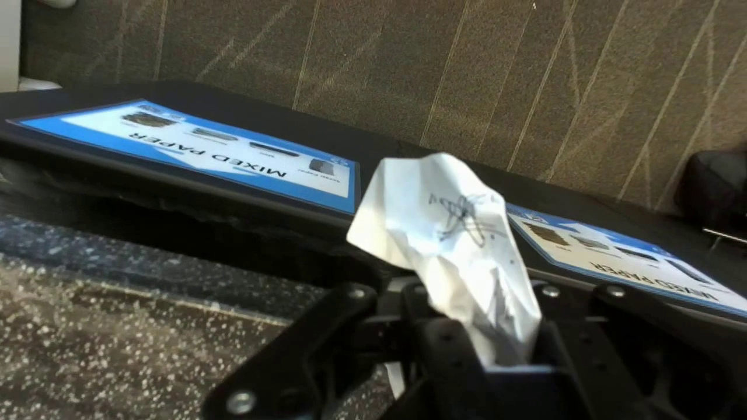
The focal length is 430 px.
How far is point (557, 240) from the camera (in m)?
0.510
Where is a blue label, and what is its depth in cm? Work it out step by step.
Location: (138, 129)
Edge pixels: (76, 111), (355, 185)
Size in the image = sqrt((355 - 76)^2 + (185 - 111)^2) = 289 px
Actual size: about 28.3 cm
Depth = focal length * actual size / size in the image = 430 * 28.3 / 289 = 42.1 cm
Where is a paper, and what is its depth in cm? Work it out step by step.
Location: (429, 225)
Edge pixels: (427, 289), (505, 205)
Size in the image = sqrt((505 - 427)^2 + (289 - 205)^2) = 115 px
Actual size: about 3.6 cm
Depth = focal length * actual size / size in the image = 430 * 3.6 / 115 = 13.5 cm
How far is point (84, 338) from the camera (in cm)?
17.5
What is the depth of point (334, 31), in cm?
94.3
